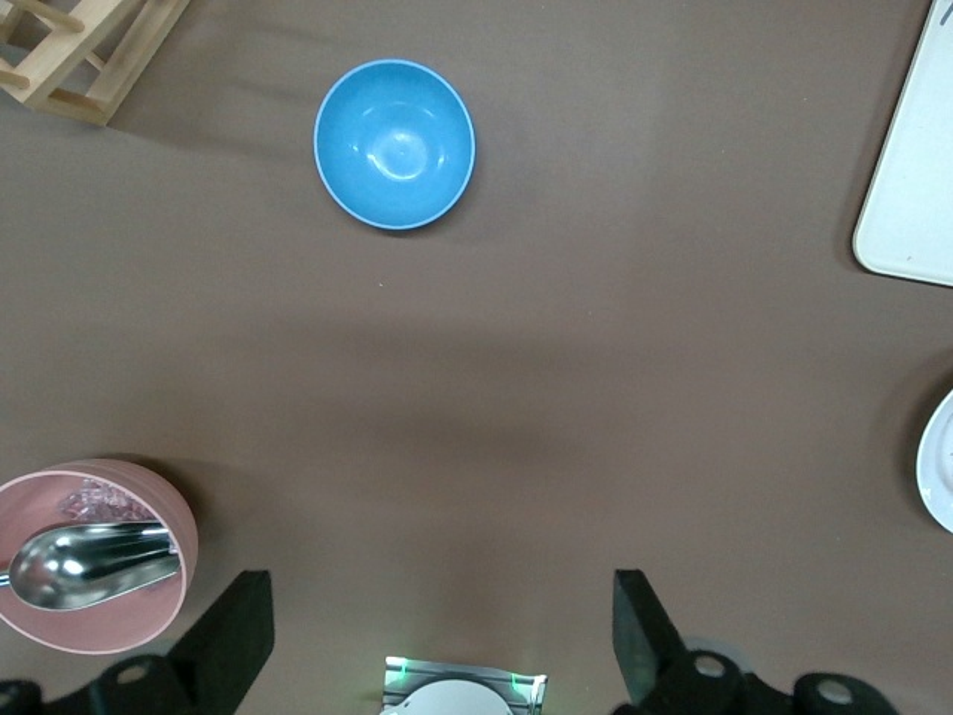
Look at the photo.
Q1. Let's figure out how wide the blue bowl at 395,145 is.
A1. 5.2 inches.

